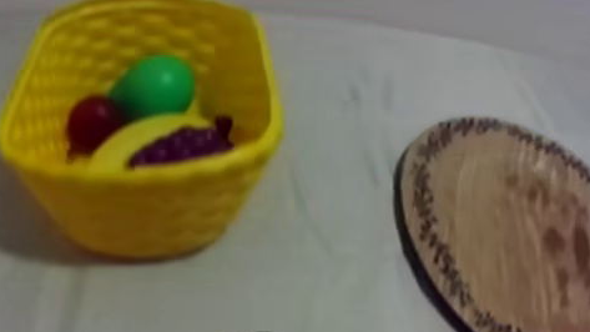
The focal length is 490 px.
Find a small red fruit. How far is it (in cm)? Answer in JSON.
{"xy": [92, 119], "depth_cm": 38.4}
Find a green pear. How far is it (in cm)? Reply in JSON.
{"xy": [154, 83], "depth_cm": 39.5}
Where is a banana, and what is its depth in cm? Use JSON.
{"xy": [142, 131], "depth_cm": 35.4}
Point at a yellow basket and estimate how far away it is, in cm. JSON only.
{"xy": [154, 209], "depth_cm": 29.3}
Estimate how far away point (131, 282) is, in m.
0.348
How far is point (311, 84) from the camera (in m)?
0.507
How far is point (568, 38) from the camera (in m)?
0.587
